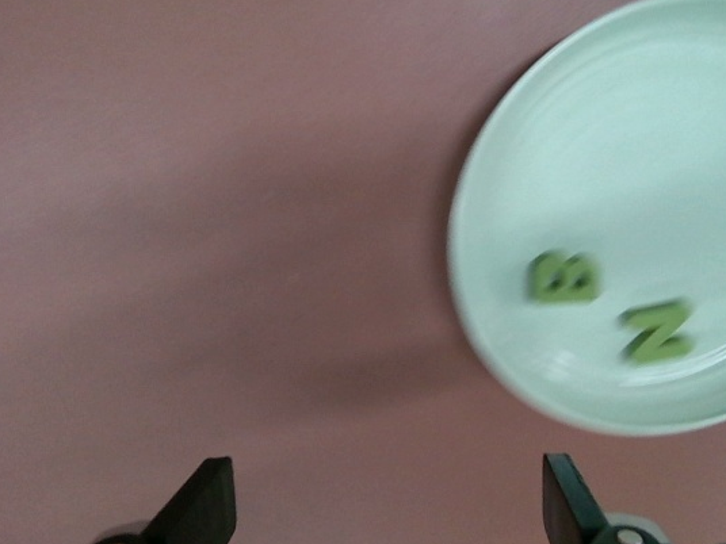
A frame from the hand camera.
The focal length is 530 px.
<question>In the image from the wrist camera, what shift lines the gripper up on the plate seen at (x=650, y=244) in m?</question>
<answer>0.121 meters right, 0.064 meters up</answer>
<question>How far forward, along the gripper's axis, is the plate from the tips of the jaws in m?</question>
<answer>about 0.094 meters</answer>
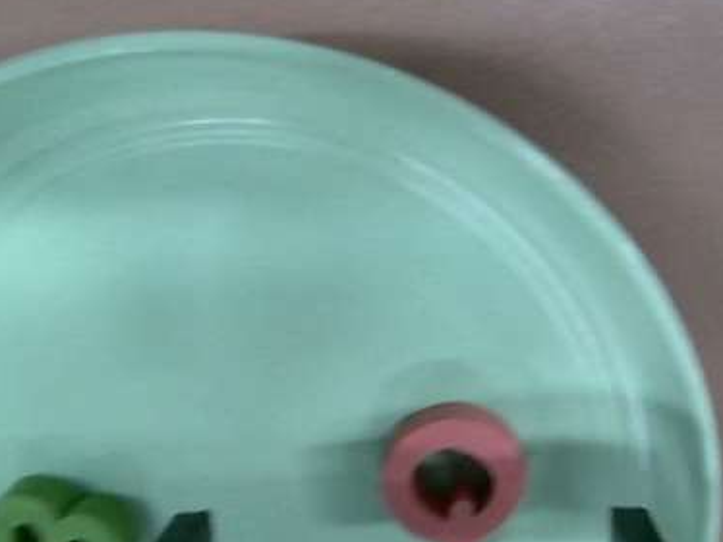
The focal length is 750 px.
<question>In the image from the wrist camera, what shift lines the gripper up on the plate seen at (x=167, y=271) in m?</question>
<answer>0.052 meters left, 0.057 meters up</answer>
